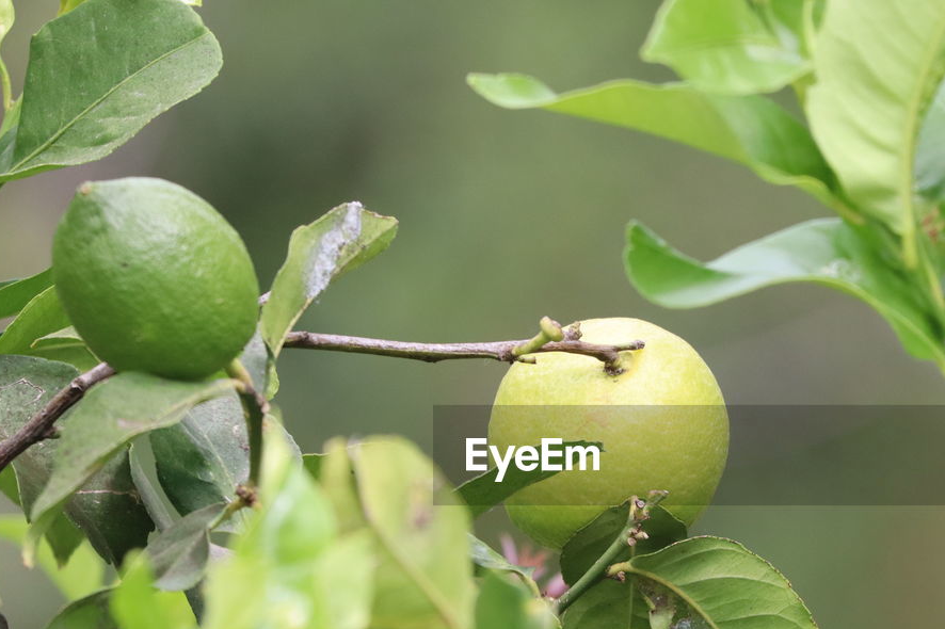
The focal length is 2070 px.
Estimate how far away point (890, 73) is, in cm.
44.8
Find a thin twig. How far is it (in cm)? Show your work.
Location: (455, 349)
Edge pixels: (283, 343), (641, 349)
Apparent size = sqrt((641 - 283)^2 + (349 - 343)^2) = 358 px
True size: about 9.2 cm
Depth = focal length * true size / apparent size = 2070 * 9.2 / 358 = 53.2 cm
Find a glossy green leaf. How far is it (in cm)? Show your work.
Location: (686, 123)
Edge pixels: (470, 77), (831, 170)
Apparent size = sqrt((831 - 470)^2 + (170 - 77)^2) = 373 px
True size: about 8.0 cm
Depth = focal length * true size / apparent size = 2070 * 8.0 / 373 = 44.4 cm
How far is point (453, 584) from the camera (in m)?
0.39
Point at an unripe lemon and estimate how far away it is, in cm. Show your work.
Location: (619, 417)
Edge pixels: (499, 450), (723, 400)
Apparent size = sqrt((723 - 499)^2 + (450 - 400)^2) = 230 px
True size: about 6.3 cm
Depth = focal length * true size / apparent size = 2070 * 6.3 / 230 = 56.7 cm
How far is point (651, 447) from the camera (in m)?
0.56
